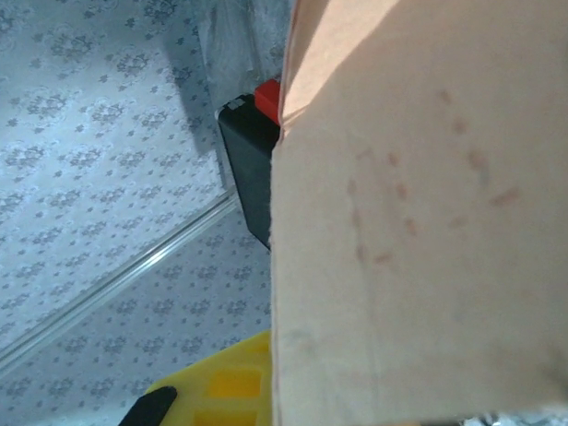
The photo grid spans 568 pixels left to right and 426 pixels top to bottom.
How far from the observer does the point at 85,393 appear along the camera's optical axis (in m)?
0.768

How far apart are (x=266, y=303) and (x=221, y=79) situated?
531mm

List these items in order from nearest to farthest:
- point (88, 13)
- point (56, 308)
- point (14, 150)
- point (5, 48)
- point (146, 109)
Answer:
1. point (5, 48)
2. point (88, 13)
3. point (14, 150)
4. point (146, 109)
5. point (56, 308)

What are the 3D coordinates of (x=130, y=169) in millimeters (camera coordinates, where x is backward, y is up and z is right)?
(-670, 82, -287)

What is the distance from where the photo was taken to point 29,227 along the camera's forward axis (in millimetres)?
602

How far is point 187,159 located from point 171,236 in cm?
24.4

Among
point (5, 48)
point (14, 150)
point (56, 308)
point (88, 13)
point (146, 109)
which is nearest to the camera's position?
point (5, 48)

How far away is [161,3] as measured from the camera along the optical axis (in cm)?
49.0

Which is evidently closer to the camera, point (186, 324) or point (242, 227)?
point (186, 324)

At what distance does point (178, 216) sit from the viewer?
89.7 centimetres

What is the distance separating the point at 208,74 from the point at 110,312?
60.7cm

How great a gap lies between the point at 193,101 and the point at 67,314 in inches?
22.48

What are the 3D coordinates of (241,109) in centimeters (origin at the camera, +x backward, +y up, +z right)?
(-47.5, 13.7, -5.7)

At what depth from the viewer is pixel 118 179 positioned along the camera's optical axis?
2.194 feet

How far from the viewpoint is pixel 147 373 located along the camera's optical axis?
773 mm

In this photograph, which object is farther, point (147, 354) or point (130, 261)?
point (130, 261)

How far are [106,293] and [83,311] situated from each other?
0.061 meters

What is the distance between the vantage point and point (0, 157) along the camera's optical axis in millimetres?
488

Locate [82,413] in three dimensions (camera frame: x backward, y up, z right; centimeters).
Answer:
(-75.0, -42.0, -42.2)

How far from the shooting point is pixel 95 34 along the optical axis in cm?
46.1

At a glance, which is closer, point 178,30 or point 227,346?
point 178,30

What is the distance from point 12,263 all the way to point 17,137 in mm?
266

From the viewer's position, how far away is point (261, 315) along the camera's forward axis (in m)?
0.851
